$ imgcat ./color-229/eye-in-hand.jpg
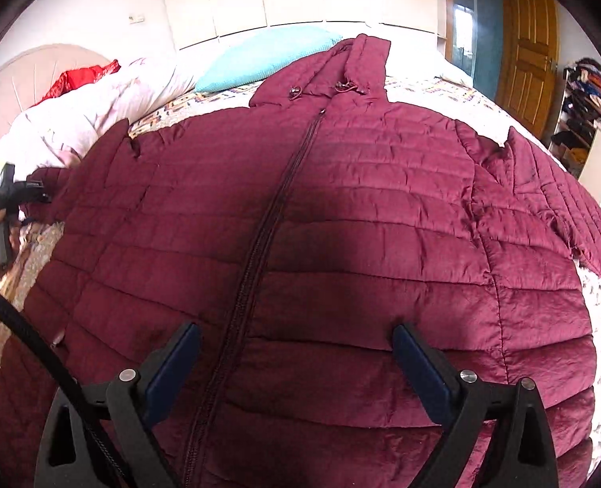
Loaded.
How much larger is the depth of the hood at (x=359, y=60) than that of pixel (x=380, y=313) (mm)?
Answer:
about 196 millimeters
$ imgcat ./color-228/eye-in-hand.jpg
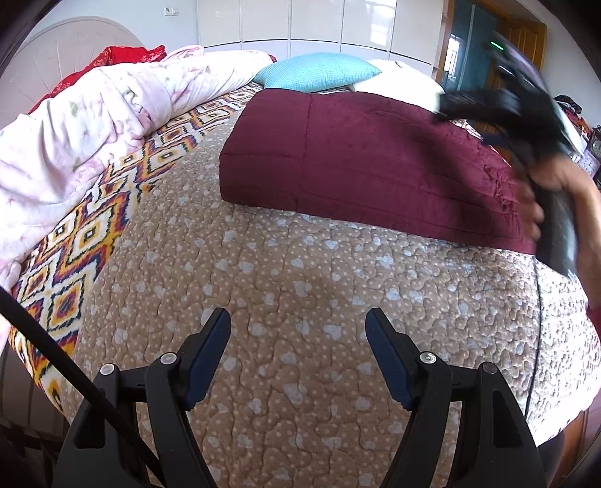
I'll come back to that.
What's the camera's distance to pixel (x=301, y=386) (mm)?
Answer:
about 157 millimeters
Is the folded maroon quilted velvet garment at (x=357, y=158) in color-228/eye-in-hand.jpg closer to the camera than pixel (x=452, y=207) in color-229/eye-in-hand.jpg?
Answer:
nope
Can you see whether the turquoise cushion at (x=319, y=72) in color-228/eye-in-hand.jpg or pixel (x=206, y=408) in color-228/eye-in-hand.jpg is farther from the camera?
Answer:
the turquoise cushion at (x=319, y=72) in color-228/eye-in-hand.jpg
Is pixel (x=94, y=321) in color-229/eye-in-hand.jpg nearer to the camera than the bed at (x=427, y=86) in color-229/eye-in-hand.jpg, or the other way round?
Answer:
pixel (x=94, y=321) in color-229/eye-in-hand.jpg
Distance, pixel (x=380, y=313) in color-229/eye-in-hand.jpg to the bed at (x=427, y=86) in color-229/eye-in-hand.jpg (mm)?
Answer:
about 656 millimeters
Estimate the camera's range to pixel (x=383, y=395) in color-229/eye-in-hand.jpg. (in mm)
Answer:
about 87 millimeters
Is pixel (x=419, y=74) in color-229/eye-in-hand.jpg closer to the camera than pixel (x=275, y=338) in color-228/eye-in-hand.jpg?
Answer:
nope
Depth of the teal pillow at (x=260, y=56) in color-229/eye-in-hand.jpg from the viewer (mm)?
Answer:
about 526 millimeters
